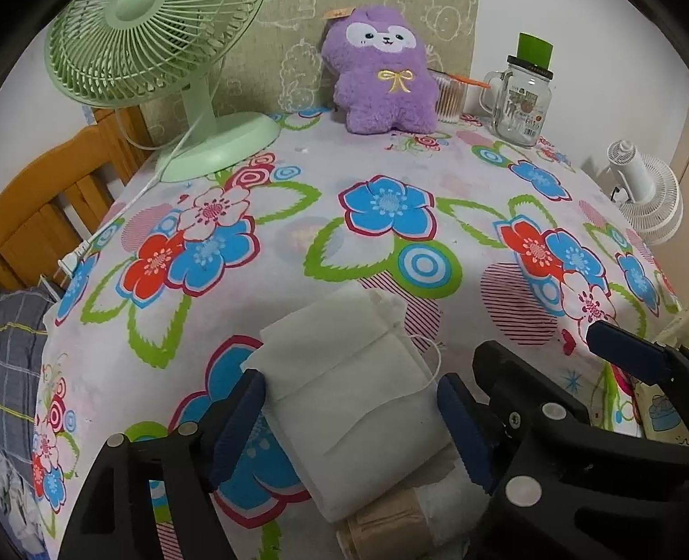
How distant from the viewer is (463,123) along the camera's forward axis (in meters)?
0.357

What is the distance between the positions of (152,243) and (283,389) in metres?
0.184

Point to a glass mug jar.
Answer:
(521, 104)

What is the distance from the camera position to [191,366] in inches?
5.02

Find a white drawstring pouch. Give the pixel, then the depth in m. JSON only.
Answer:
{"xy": [346, 382], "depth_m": 0.097}

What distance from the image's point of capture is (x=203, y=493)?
0.042 metres

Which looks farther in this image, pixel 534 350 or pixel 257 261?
pixel 257 261

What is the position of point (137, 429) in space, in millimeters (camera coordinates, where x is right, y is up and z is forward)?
(-115, -79, 102)

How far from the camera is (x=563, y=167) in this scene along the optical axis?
0.977ft

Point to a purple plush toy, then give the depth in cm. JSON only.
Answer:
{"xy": [382, 73], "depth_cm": 25.3}

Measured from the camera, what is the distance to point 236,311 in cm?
15.0

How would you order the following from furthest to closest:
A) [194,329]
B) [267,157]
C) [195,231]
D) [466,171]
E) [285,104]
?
[285,104] > [267,157] > [466,171] > [195,231] > [194,329]

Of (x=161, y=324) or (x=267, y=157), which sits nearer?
(x=161, y=324)

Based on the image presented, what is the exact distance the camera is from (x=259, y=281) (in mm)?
163

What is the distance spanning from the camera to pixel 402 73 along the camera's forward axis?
0.832ft

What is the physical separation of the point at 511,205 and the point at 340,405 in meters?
0.229

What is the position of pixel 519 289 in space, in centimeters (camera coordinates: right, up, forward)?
(11.7, -0.4, 15.7)

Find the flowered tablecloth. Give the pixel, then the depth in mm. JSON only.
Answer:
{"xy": [390, 238], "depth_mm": 184}

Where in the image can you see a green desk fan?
(158, 64)

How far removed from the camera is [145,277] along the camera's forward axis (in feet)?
0.553

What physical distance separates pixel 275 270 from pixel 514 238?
18.0 cm

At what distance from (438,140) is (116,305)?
37.4 cm
